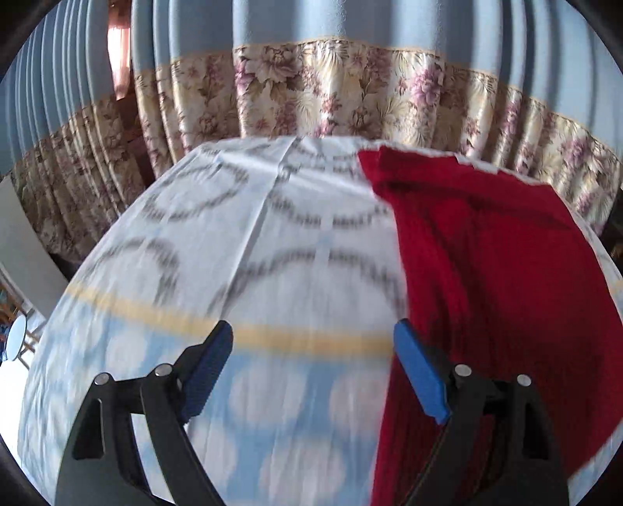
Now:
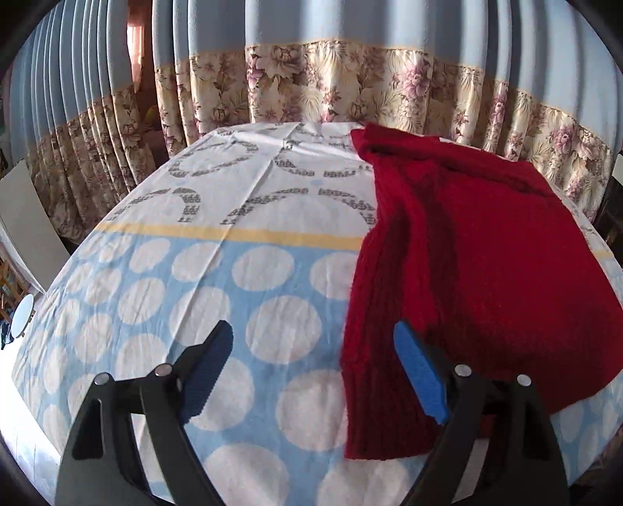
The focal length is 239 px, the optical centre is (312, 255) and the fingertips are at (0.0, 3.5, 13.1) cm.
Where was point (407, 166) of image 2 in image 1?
[432, 209]
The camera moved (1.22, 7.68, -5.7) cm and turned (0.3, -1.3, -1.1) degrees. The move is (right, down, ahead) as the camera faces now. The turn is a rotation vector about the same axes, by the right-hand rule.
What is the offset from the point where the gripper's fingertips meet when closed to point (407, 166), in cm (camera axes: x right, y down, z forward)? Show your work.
In image 1: (432, 209)
Lens distortion: too large to triangulate
Depth ≈ 28.2 cm
Right of the camera ≈ 12.5 cm
Down from the camera ≈ -11.8 cm
Offset = (right, down, depth) - fingertips = (12.5, -11.8, 28.2) - (0.0, 3.5, 13.1) = (12.5, -15.3, 15.1) cm
Between the fingers? no
